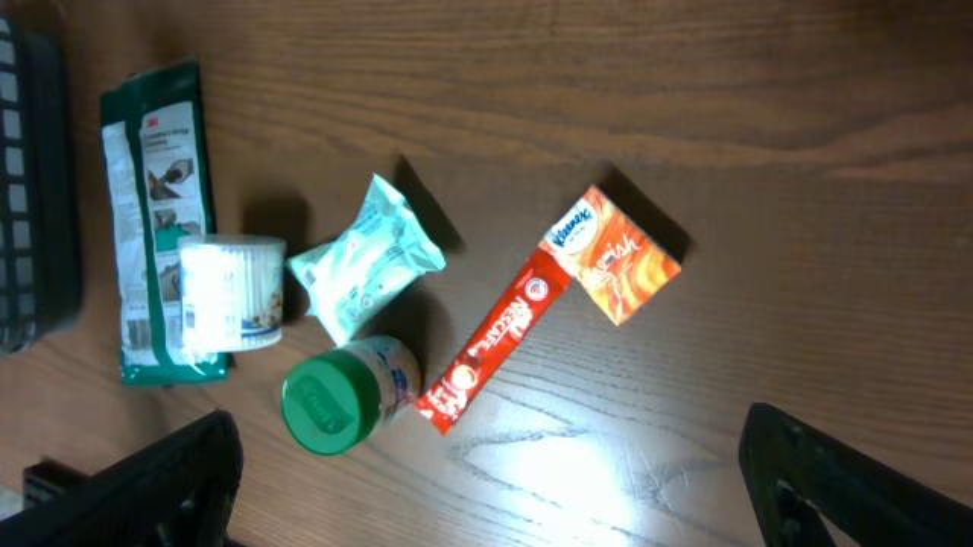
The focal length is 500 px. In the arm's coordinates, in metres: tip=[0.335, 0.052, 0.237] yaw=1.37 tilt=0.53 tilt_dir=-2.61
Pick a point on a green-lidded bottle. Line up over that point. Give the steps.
Green-lidded bottle: pixel (353, 385)
Going straight down, the gripper lands at: (616, 314)
Gap right in the image ≈ -0.154 m
Gap up in the image ≈ -0.047 m
Image right, in the arm's axes = (cos(yaw), sin(yaw)) = (cos(1.37), sin(1.37)) = (0.199, 0.980)
Image up, in the arm's axes = (-sin(yaw), cos(yaw)) = (-0.980, 0.199)
Move = gap right · image right + gap up · image up = -0.154 · (0.199, 0.980) + (-0.047) · (-0.980, 0.199) = (0.015, -0.160) m
Target = tip + move = (0.335, 0.052) + (0.015, -0.160) = (0.350, -0.108) m
Length of the move = √(0.015² + (-0.160)²) = 0.161 m
Lined up before the move (within 0.02 m)? 0.161 ≥ 0.02, so no
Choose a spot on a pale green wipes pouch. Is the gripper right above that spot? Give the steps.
Pale green wipes pouch: pixel (353, 272)
Going straight down, the gripper lands at: (616, 314)
Gap right in the image ≈ -0.188 m
Gap up in the image ≈ 0.022 m
Image right, in the arm's axes = (cos(yaw), sin(yaw)) = (cos(1.37), sin(1.37)) = (0.199, 0.980)
Image up, in the arm's axes = (-sin(yaw), cos(yaw)) = (-0.980, 0.199)
Move = gap right · image right + gap up · image up = -0.188 · (0.199, 0.980) + 0.022 · (-0.980, 0.199) = (-0.059, -0.180) m
Target = tip + move = (0.335, 0.052) + (-0.059, -0.180) = (0.276, -0.128) m
Length of the move = √((-0.059)² + (-0.180)²) = 0.189 m
Lined up (within 0.02 m)? 0.189 ≥ 0.02, so no
